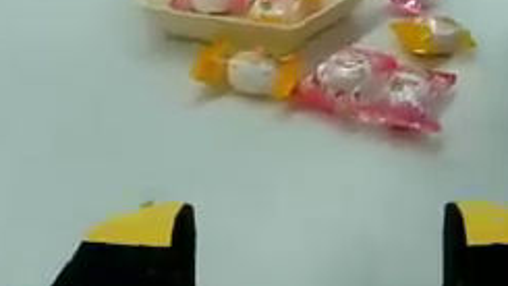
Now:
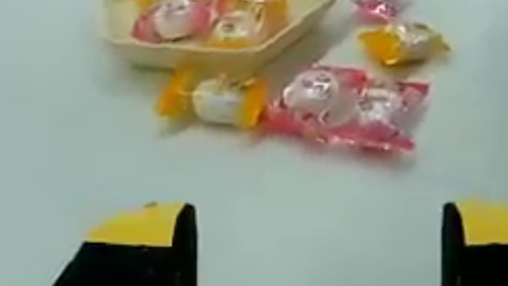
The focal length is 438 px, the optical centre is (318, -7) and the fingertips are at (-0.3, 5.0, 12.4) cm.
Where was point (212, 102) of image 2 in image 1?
[248, 71]
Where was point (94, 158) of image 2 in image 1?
[124, 120]
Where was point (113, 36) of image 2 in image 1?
[151, 3]
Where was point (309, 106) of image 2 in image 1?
[342, 84]
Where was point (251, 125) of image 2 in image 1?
[285, 97]
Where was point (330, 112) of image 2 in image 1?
[362, 91]
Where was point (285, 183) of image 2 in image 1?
[311, 159]
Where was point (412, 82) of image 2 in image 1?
[440, 71]
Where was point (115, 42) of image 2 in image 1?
[153, 9]
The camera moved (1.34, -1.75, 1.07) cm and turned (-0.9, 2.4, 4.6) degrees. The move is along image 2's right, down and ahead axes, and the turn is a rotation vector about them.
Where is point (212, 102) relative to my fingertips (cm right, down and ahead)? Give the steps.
Same point in image 1: (248, 71)
Lens distortion: too large to triangulate
Depth by eye: about 25.8 cm
Right of the camera: about -6.5 cm
Down from the camera: about 6.7 cm
From the fingertips = (right, down, depth) - fingertips = (-6.5, 6.7, 25.8) - (-0.3, 5.0, 12.4) = (-6.2, 1.7, 13.4) cm
Would closing now pinch that exact spot? no
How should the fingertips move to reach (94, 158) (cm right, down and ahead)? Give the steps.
Same point in image 1: (124, 120)
Lens distortion: too large to triangulate
Depth by eye: about 22.8 cm
Right of the camera: about -13.6 cm
Down from the camera: about 10.1 cm
From the fingertips = (right, down, depth) - fingertips = (-13.6, 10.1, 22.8) - (-0.3, 5.0, 12.4) = (-13.3, 5.1, 10.4) cm
Would closing now pinch that exact spot? no
